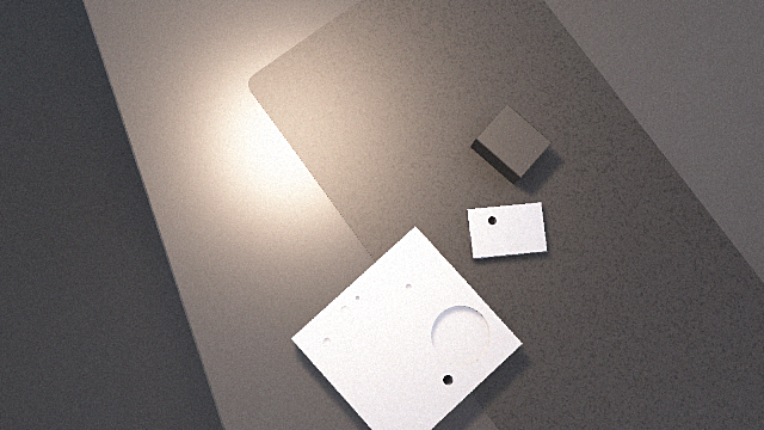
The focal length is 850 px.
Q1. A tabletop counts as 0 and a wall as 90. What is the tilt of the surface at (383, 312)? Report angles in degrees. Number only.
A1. 0

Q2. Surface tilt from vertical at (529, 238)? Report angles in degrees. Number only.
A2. 90

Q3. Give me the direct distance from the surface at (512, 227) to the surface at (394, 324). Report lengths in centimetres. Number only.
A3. 13.9

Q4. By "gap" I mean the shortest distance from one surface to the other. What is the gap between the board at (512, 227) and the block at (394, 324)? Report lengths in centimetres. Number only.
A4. 2.1

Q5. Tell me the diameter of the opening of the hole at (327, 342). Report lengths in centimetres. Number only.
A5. 0.8

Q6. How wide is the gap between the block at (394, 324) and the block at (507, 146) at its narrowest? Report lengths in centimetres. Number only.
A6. 9.2

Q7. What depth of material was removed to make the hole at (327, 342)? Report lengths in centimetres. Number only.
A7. 0.4

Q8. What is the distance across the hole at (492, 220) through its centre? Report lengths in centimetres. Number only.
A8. 0.8

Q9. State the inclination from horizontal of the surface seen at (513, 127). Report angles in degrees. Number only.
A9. 0

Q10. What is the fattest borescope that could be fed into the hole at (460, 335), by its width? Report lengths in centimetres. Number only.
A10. 5.2

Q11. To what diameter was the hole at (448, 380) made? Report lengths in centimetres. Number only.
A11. 0.9

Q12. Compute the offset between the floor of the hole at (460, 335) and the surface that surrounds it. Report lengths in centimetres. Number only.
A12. 1.0

